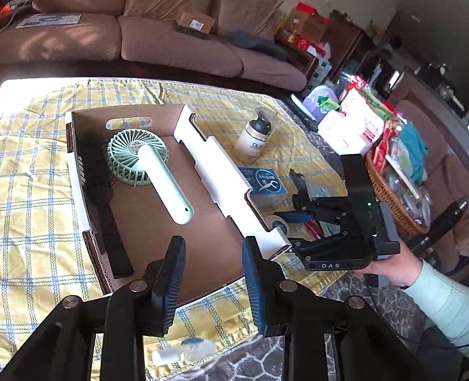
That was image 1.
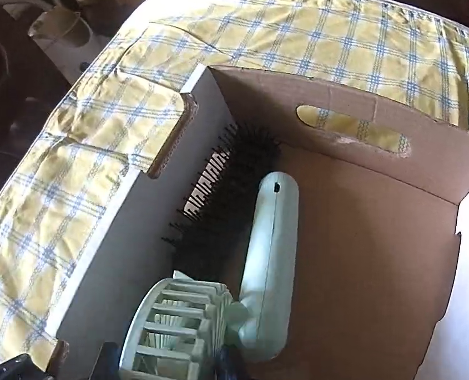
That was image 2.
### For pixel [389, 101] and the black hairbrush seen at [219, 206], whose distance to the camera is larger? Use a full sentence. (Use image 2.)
From the camera's viewpoint, the farther of pixel [389, 101] and the black hairbrush seen at [219, 206] is the black hairbrush seen at [219, 206].

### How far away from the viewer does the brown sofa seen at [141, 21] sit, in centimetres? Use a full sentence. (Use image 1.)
In camera coordinates, the brown sofa seen at [141, 21] has a depth of 86.8 cm.

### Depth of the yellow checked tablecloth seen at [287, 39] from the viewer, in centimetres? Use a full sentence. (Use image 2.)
The range from the camera to the yellow checked tablecloth seen at [287, 39] is 28.8 cm.

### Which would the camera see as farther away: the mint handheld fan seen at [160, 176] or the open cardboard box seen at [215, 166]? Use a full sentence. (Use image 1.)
When the mint handheld fan seen at [160, 176] and the open cardboard box seen at [215, 166] are compared by camera distance, the farther is the open cardboard box.

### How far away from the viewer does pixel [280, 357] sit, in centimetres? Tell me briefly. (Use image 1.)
From the lens, pixel [280, 357] is about 20.7 cm away.

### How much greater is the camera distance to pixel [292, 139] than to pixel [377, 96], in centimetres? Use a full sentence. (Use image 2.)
The difference in camera distance, pixel [292, 139] minus pixel [377, 96], is 5.3 cm.

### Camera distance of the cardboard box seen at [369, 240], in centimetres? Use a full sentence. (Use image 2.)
Along the camera's viewing axis, the cardboard box seen at [369, 240] is 18.7 cm out.

